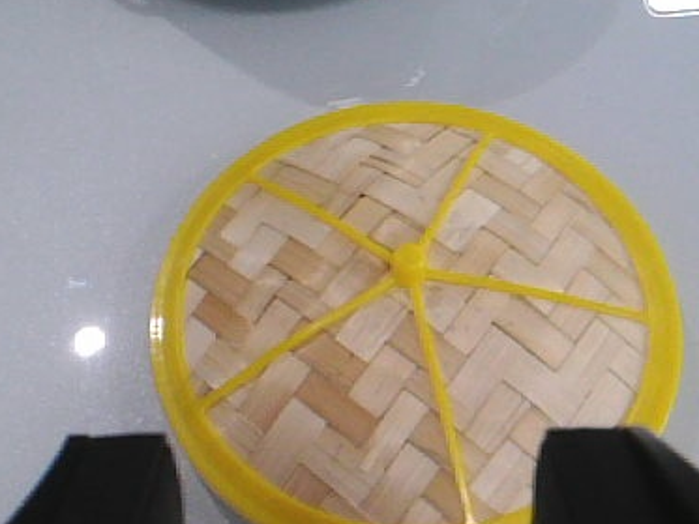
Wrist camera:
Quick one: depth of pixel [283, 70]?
492 mm.
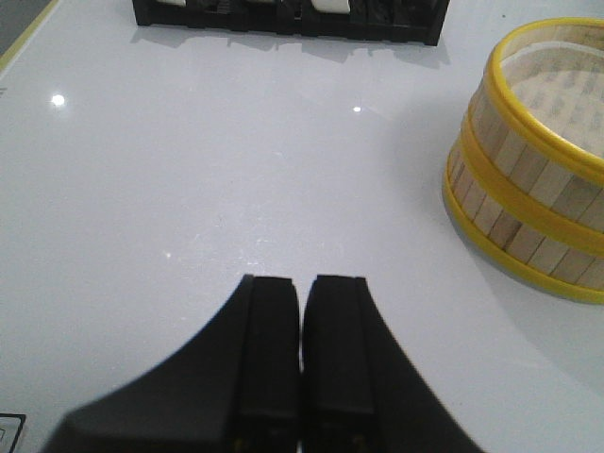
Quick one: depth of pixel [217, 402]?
69 mm.
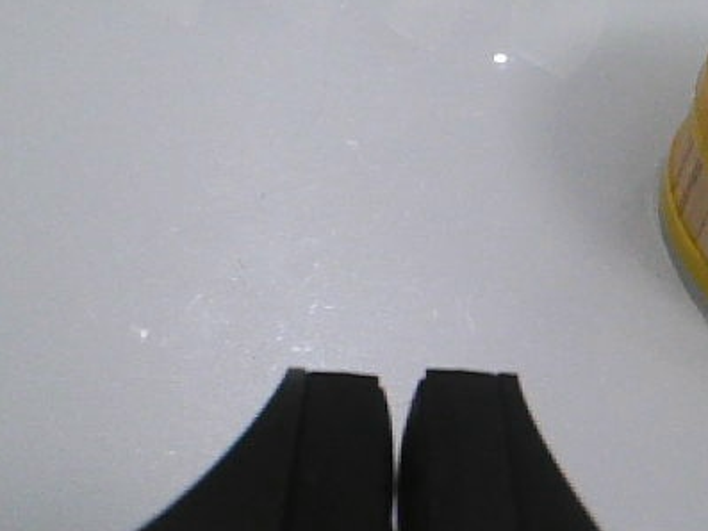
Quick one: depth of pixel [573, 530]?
87 mm.
